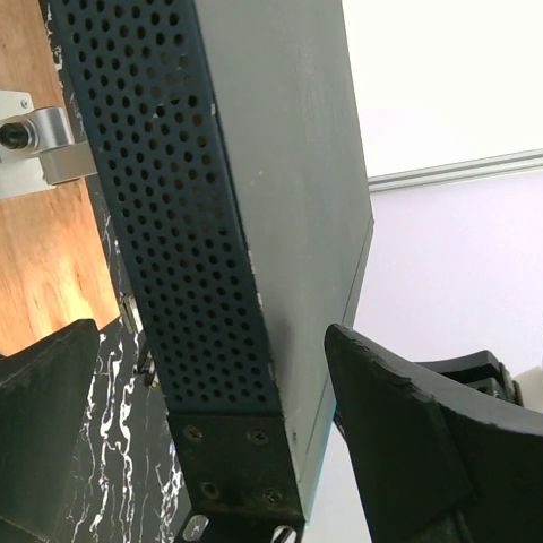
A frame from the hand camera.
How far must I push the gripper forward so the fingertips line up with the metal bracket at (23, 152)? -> 262mm.
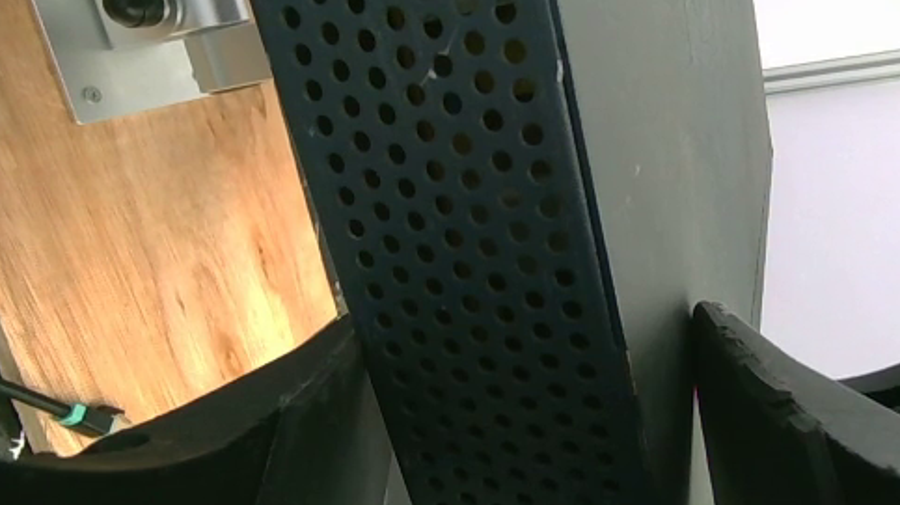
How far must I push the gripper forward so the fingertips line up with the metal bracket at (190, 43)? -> 217mm.
